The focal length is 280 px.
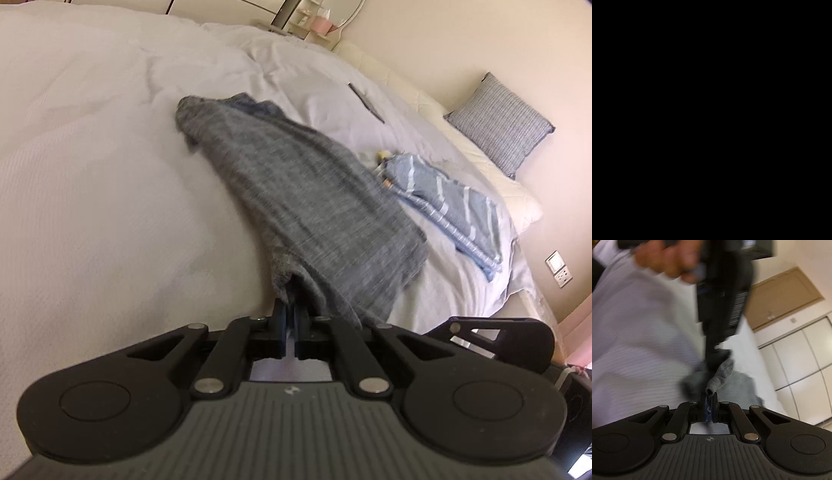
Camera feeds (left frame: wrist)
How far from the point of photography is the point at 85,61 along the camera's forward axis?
290 millimetres

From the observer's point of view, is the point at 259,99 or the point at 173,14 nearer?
the point at 259,99

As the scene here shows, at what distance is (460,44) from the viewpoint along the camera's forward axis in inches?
41.60

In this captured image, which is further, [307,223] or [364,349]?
[307,223]

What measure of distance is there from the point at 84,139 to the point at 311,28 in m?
2.087

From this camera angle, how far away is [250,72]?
0.583 m

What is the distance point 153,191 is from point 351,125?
499 millimetres

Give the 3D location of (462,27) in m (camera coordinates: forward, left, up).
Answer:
(1.016, -0.942, 1.197)

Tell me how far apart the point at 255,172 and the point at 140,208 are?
107 millimetres

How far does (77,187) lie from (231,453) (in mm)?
191

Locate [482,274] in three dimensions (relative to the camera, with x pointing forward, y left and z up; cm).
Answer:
(45.8, -36.7, -6.8)

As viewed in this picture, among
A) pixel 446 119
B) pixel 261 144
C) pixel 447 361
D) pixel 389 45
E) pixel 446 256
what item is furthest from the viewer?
pixel 389 45

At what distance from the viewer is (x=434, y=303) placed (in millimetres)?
275

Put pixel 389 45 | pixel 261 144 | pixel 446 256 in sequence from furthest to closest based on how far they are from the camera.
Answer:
pixel 389 45 > pixel 446 256 > pixel 261 144

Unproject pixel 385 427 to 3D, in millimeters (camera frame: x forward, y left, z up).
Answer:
(46, -19, -39)

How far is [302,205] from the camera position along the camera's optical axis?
0.780 ft

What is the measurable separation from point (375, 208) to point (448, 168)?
24.81 inches

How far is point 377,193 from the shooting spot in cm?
31.9

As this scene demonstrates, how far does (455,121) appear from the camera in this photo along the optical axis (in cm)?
105.7

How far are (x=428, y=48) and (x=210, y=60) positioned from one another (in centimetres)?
134.5

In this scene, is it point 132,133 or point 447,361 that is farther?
point 132,133

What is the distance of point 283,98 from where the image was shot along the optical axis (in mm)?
549

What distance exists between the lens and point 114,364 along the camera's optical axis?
6.0cm
